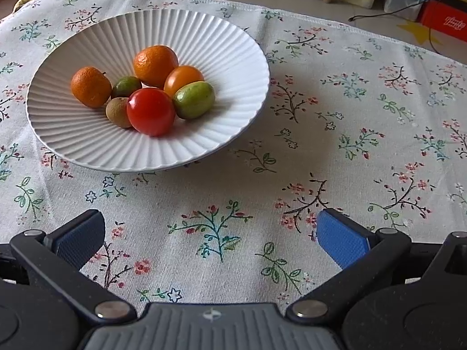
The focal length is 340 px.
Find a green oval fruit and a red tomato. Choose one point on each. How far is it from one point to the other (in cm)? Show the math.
Green oval fruit: at (194, 99), depth: about 25.4 cm
Red tomato: at (151, 112), depth: about 24.2 cm
Difference in the image plane: about 3.3 cm
Depth difference = 25.4 - 24.2 = 1.2 cm
Distance = sqrt(difference in the image plane^2 + depth difference^2) = sqrt(3.3^2 + 1.2^2) = 3.5 cm
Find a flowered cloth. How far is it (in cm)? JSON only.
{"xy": [371, 116], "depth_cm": 30.0}
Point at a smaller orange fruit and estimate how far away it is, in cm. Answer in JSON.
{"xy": [183, 78], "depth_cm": 27.2}
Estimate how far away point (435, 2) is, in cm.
94.8
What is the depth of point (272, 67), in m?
0.341
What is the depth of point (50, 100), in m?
0.265
